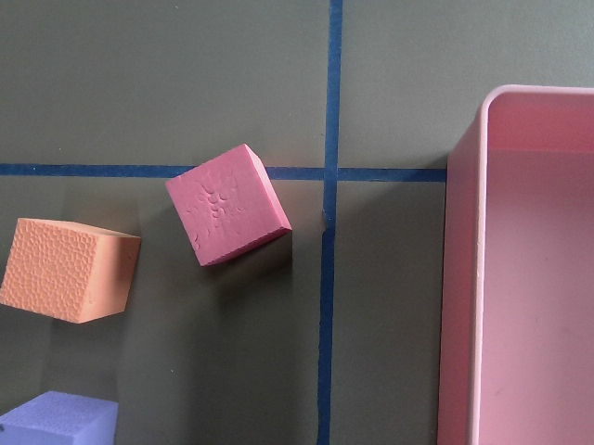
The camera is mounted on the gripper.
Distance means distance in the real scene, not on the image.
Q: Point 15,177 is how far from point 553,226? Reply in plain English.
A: About 42.7 centimeters apart.
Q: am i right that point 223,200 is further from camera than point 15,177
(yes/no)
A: no
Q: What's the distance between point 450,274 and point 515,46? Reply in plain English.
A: It comes to 18.3 centimeters.
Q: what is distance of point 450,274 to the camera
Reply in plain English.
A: Roughly 29.3 centimeters from the viewpoint.
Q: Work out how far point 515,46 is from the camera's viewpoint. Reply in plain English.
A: Looks like 32.5 centimeters.
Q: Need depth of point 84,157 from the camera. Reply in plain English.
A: Around 35.2 centimeters.
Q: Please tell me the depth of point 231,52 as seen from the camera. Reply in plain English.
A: 34.5 centimeters from the camera.
